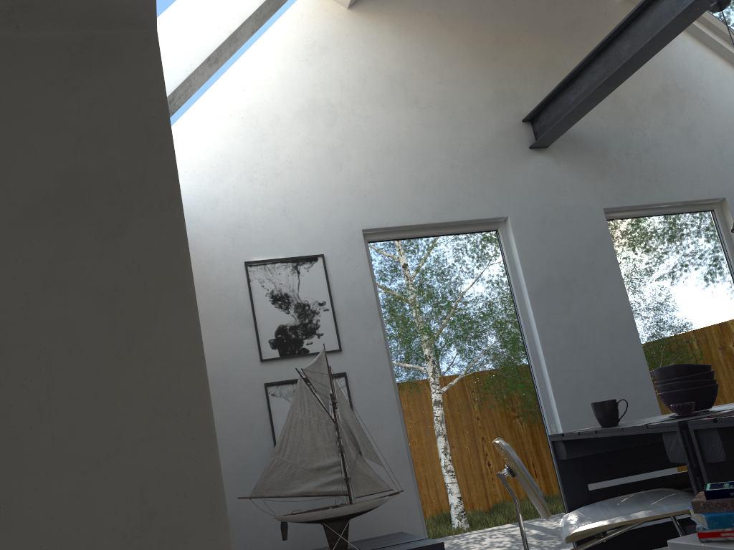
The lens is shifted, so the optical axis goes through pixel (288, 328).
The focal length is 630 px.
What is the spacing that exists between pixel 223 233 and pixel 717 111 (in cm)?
370

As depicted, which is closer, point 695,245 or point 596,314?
point 596,314

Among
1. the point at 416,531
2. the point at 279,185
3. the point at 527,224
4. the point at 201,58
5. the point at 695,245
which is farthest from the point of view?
the point at 695,245

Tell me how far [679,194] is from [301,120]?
2630 millimetres

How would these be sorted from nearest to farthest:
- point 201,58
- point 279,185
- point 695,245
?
point 201,58 → point 279,185 → point 695,245

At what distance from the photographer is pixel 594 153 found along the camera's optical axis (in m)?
4.20

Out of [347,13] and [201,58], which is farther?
[347,13]

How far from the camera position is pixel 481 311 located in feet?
12.7

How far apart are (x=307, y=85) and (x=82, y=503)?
3163 millimetres

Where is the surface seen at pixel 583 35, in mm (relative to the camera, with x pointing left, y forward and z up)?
(-2087, 4410, 2063)

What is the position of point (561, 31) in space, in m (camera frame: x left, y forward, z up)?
(-1.92, 4.38, 2.07)

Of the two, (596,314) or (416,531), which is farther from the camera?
(596,314)

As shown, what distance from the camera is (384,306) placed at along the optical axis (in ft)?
12.4

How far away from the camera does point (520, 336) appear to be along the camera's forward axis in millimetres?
3895

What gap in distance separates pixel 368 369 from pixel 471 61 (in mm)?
2243

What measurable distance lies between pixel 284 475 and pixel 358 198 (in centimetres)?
178

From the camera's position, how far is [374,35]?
409cm

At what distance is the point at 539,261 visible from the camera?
3.93 m

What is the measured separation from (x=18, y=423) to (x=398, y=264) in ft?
9.11

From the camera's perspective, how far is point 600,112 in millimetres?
4285

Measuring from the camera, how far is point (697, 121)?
4424mm

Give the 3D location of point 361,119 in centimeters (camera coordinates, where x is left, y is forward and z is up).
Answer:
(-47, 393, 131)

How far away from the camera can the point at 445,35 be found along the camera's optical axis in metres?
4.19
